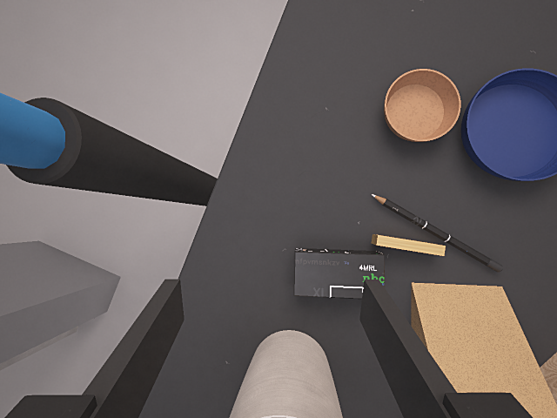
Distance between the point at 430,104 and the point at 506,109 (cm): 6.9 cm
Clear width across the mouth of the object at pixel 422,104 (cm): 6.4 cm
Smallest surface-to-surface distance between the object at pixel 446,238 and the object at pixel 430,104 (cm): 5.7 cm
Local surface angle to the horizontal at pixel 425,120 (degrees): 0°
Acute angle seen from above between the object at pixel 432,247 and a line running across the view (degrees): 9°
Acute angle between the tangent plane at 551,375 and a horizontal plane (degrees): 90°
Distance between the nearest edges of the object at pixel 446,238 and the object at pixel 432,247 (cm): 0.6 cm
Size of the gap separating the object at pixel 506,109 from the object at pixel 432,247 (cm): 7.8 cm
